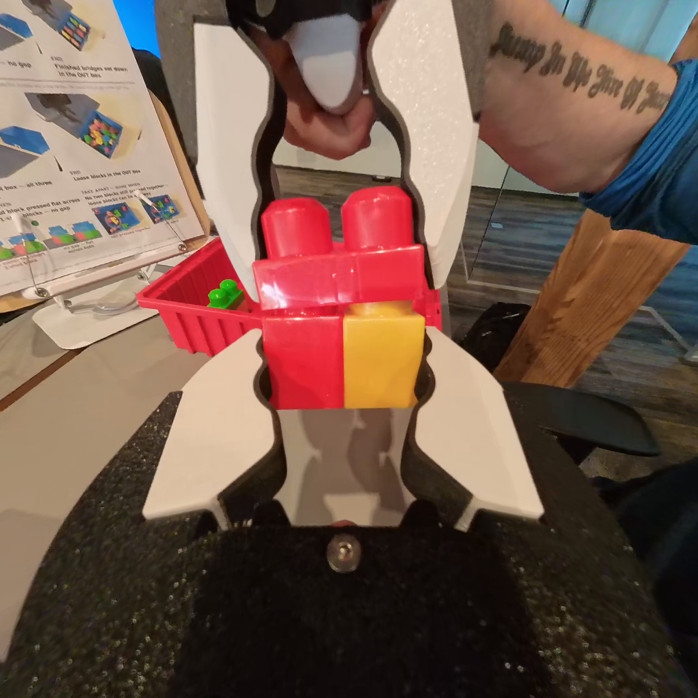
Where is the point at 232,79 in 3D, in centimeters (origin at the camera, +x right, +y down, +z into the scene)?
(-3.9, -9.1, 10.0)

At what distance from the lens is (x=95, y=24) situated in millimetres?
367

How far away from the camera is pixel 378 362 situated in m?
0.12

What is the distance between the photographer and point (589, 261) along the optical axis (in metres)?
0.73

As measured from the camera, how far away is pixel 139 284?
1.968 ft

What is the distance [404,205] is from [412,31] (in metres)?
0.05

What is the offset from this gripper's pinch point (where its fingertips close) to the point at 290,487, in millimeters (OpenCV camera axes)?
(-63, 162, 178)

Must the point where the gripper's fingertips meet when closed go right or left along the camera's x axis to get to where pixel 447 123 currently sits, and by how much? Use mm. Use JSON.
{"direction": "right", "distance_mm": 34}

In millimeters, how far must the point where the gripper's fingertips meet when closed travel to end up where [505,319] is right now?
1280

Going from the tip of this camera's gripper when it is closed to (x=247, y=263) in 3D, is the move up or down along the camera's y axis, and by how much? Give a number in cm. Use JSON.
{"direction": "up", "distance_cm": 2.5}

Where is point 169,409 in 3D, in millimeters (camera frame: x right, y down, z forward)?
(-50, 17, 81)

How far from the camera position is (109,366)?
0.44m

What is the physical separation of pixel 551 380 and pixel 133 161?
1188 millimetres

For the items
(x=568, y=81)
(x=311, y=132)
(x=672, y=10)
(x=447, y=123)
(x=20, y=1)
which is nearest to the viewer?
(x=447, y=123)

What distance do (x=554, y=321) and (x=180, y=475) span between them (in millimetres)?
1008

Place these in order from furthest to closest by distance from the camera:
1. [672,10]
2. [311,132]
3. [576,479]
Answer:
[672,10]
[311,132]
[576,479]

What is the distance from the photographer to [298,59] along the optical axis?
0.381 feet

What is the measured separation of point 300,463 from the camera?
34.2 cm

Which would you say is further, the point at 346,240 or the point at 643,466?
the point at 643,466

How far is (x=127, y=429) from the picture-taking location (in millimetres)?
365

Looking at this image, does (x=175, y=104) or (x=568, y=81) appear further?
(x=568, y=81)

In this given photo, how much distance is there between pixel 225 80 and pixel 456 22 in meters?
0.08

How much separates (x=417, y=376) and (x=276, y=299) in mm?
60

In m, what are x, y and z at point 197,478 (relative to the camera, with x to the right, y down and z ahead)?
(-0.033, 0.028, 0.064)

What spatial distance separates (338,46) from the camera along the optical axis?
0.11m

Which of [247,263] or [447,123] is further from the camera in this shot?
[247,263]

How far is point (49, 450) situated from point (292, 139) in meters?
0.43
